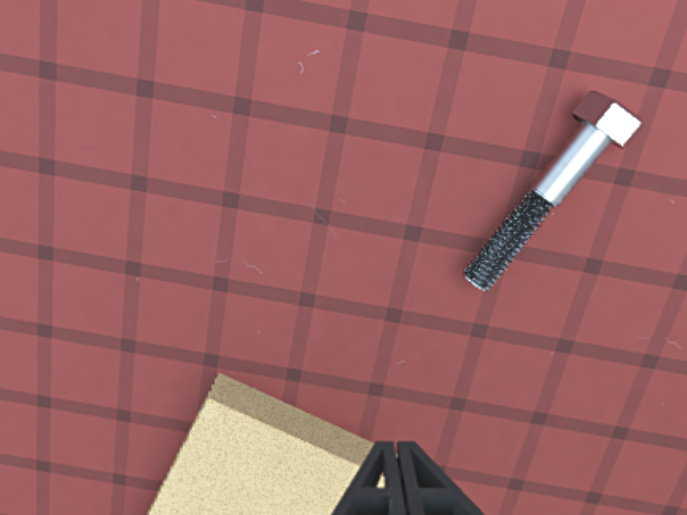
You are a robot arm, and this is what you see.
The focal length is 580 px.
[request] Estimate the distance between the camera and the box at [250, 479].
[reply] Around 30.6 cm
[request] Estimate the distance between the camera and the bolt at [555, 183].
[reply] Around 25.5 cm
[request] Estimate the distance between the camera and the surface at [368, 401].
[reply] Around 31.8 cm
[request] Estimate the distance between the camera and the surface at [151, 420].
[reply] Around 32.6 cm
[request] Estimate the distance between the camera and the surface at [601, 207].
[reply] Around 27.8 cm
